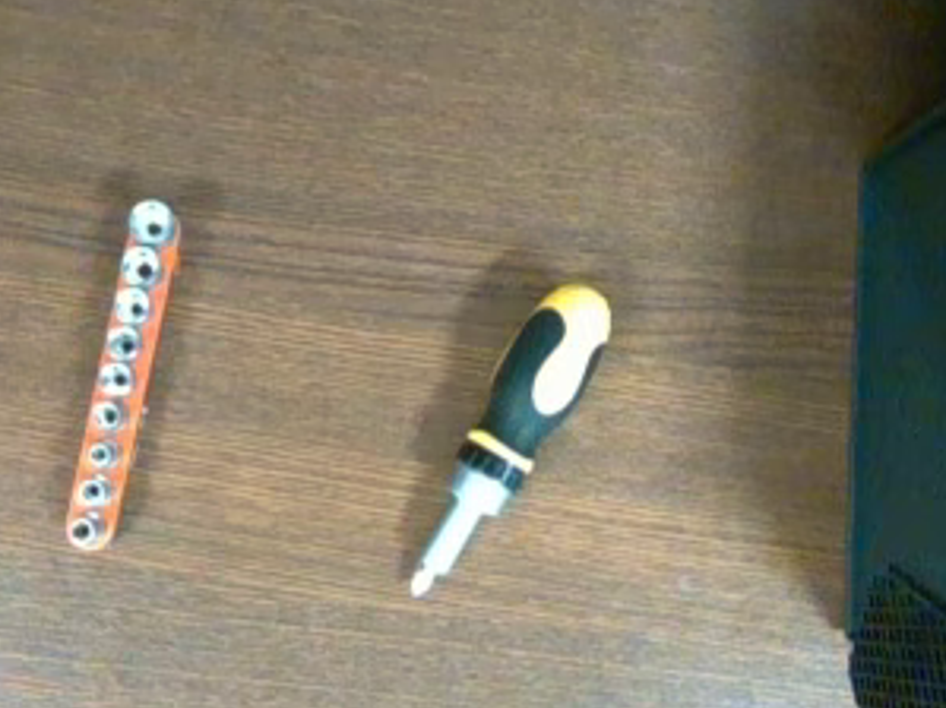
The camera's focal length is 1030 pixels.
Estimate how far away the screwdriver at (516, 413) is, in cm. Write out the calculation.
Physical size ≈ 10.9 cm
Endpoints: (422, 558), (597, 291)
Size in the image = √((597 − 422)² + (558 − 291)²) = 319 px
Distance from the camera = focal length × physical size / size in the image = 1030 × 10.9 / 319 = 35.2 cm
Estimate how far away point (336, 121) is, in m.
0.395
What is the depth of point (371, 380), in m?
0.372
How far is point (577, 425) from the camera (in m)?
0.373
